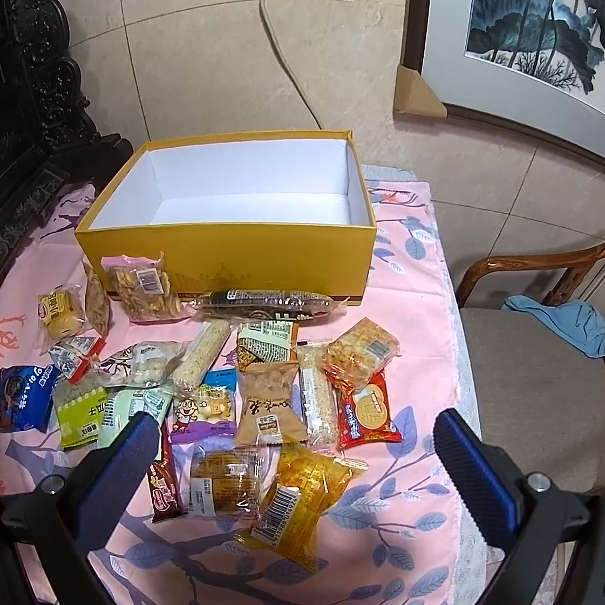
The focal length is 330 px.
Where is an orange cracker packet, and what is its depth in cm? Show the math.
Pixel: (360, 355)
Edge pixels: (340, 335), (376, 373)
Span in the image = sqrt((376 - 340)**2 + (373 - 335)**2) = 52 px
Physical span ~ 4.9 cm
Depth = focal length * physical span / span in the image = 330 * 4.9 / 52 = 31.1 cm
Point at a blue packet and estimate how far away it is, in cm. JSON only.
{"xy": [22, 398], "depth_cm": 27.8}
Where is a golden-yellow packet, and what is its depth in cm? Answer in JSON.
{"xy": [294, 500], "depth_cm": 22.7}
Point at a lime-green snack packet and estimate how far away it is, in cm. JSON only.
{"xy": [80, 415], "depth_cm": 28.8}
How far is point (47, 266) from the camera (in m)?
0.447
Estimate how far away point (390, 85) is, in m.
0.451
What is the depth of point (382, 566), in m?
0.224
